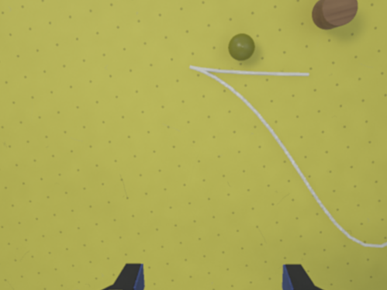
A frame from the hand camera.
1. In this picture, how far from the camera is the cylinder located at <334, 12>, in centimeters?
30.1 centimeters
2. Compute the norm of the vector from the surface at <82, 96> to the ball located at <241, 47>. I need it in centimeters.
16.8 centimeters
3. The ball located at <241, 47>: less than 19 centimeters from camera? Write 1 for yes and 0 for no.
0
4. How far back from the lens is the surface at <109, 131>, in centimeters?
37.1 centimeters
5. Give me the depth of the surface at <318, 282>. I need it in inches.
15.6 inches
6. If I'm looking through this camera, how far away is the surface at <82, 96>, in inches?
14.3 inches
